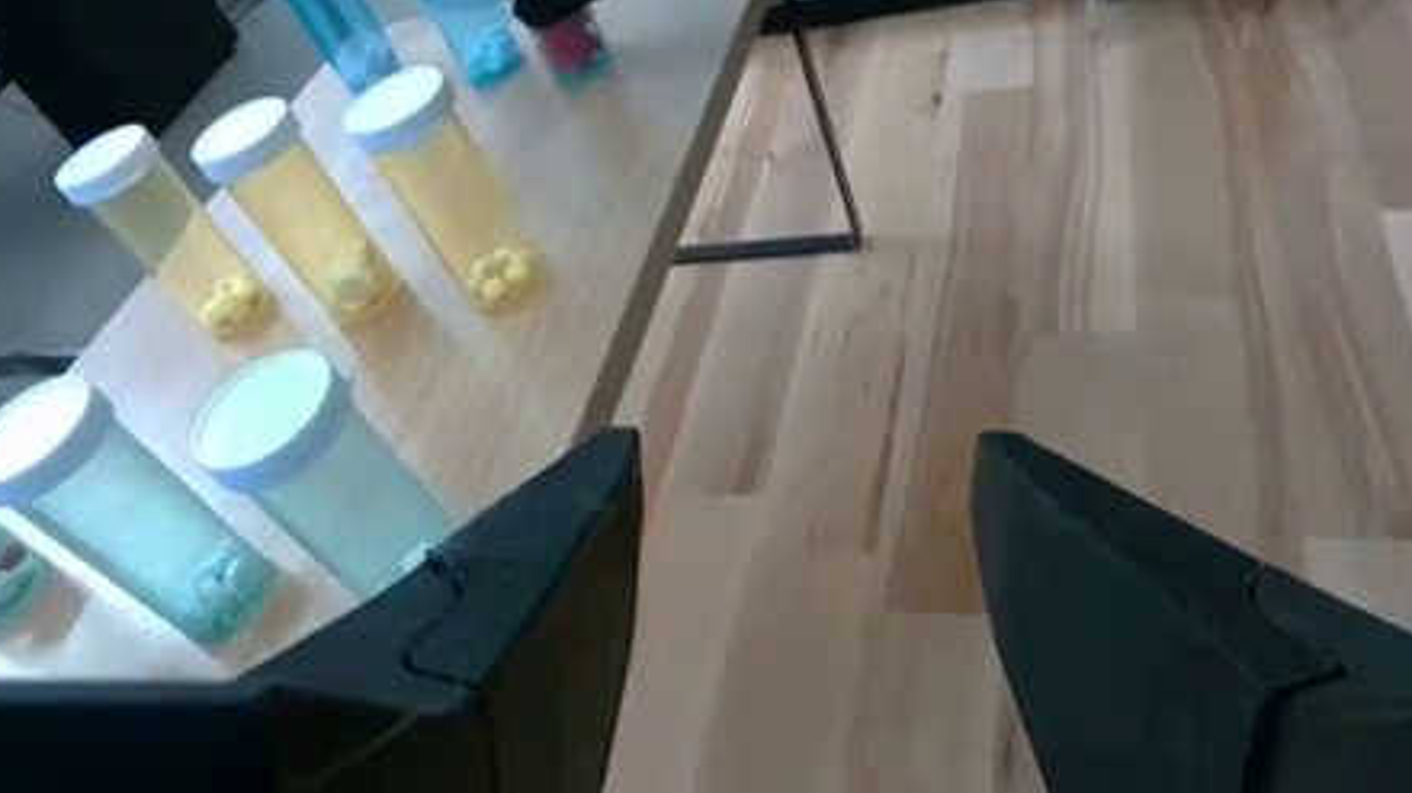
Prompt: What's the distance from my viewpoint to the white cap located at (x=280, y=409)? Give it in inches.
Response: 6.8 in

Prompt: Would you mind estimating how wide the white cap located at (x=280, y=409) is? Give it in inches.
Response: 1.0 in

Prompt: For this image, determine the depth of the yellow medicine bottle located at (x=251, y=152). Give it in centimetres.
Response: 25.4 cm

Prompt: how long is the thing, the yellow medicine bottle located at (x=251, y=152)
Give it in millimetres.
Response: 63 mm

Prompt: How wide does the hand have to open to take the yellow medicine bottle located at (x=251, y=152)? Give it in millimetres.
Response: 23 mm

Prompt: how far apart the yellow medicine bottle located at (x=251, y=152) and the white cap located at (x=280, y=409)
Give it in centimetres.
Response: 10.8 cm

